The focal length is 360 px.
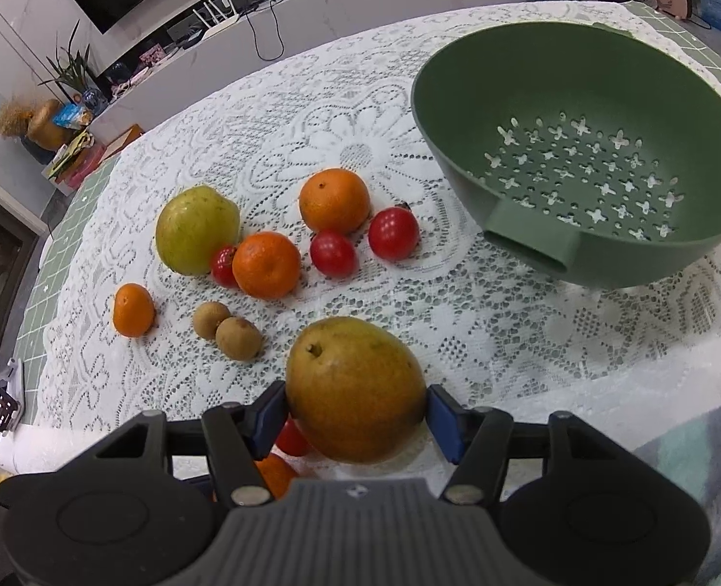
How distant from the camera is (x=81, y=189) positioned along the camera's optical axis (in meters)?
0.582

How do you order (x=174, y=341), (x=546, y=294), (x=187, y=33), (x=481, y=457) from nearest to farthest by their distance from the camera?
(x=481, y=457) < (x=546, y=294) < (x=174, y=341) < (x=187, y=33)

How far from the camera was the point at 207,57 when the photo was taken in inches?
54.09

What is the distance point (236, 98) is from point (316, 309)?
39.5cm

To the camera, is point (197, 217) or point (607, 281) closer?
point (607, 281)

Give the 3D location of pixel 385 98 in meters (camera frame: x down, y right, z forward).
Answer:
(-0.192, 0.025, 0.322)

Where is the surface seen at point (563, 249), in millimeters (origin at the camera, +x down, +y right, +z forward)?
(-15, 66, 105)

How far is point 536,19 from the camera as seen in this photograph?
0.333 m

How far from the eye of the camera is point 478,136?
22.4cm

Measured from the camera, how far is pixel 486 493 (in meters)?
0.055

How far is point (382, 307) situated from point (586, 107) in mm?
220

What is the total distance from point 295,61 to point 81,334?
1.512ft

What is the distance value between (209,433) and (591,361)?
17.5 cm

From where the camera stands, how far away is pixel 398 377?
4.88 inches

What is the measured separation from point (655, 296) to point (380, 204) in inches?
7.54

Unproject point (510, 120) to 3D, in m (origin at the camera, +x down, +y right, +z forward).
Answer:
(-0.130, 0.112, 0.234)

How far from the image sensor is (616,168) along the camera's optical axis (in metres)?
0.202

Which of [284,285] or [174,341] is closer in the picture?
[284,285]

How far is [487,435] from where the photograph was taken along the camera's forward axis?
8.0 centimetres

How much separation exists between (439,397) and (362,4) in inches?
67.37

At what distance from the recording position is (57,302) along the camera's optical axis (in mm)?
391

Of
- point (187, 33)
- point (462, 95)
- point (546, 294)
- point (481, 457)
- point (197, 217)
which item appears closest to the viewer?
point (481, 457)
